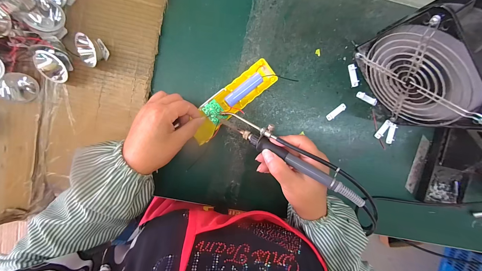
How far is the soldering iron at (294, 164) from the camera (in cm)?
25.0
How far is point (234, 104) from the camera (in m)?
0.304
